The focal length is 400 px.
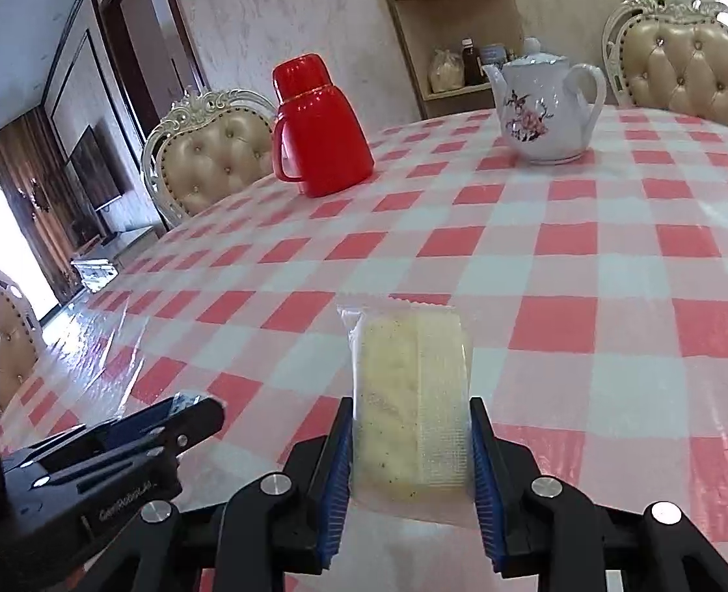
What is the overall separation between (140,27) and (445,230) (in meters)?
2.987

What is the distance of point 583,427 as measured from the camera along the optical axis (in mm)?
170

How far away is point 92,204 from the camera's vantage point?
141.70 inches

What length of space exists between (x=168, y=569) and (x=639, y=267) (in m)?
0.317

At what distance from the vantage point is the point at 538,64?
1.305ft

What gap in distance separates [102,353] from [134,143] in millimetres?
2566

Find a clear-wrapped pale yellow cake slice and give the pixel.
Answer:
(409,398)

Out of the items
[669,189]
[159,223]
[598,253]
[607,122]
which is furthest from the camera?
[159,223]

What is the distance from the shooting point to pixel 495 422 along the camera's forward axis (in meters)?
0.195

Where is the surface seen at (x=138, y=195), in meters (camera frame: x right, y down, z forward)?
(-1.846, -0.817, 2.813)

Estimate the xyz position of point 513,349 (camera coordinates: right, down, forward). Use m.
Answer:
(0.091, 0.033, 0.232)

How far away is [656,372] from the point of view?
174 mm

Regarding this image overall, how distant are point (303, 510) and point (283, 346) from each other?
0.828 ft

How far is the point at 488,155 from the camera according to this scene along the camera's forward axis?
55.5cm

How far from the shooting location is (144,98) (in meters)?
2.141

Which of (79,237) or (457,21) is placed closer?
(457,21)

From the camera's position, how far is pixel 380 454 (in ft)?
0.352

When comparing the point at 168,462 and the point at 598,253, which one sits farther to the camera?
the point at 598,253
